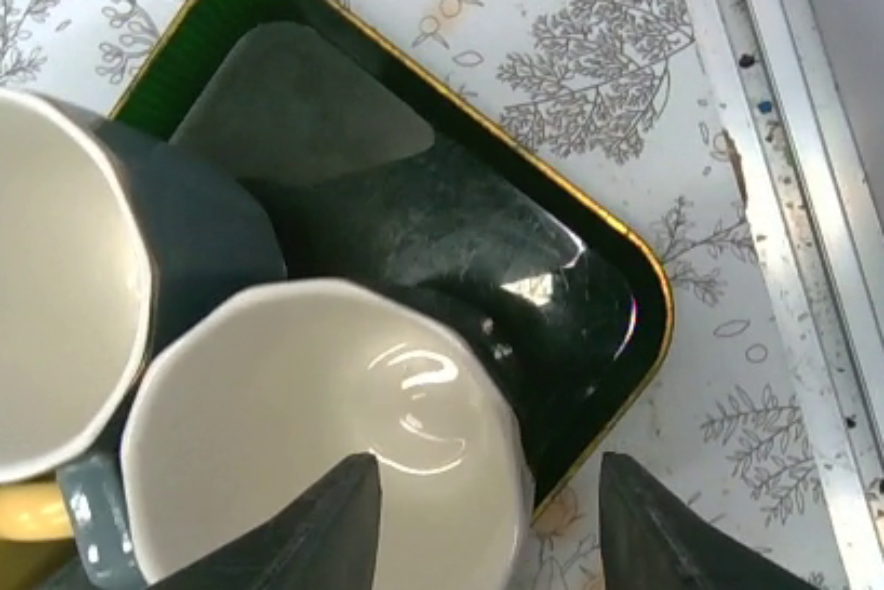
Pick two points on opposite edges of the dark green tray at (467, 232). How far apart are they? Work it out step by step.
Real size ≈ 18.1 cm
Opposite edges: (186, 3), (627, 405)
Apparent size = √((627 - 186)² + (405 - 3)²) = 597 px
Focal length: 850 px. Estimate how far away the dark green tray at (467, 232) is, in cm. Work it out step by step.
Depth = focal length × real size / apparent size = 850 × 18.1 / 597 = 25.8 cm
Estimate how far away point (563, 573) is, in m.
0.282
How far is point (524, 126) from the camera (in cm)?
27.2
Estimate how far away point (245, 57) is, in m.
0.277
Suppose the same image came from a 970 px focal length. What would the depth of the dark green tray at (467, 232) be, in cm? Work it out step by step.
Depth = focal length × real size / apparent size = 970 × 18.1 / 597 = 29.4 cm
